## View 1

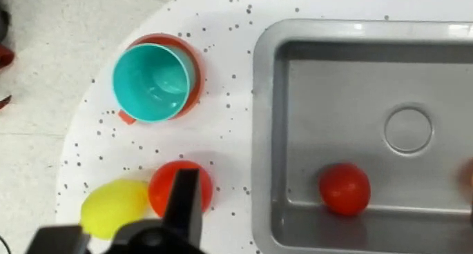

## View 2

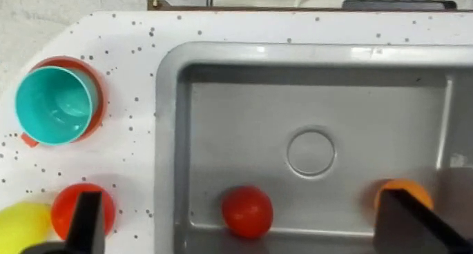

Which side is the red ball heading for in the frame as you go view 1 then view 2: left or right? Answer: left
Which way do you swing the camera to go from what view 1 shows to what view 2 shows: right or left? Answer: right
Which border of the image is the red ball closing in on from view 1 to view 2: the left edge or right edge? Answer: left edge
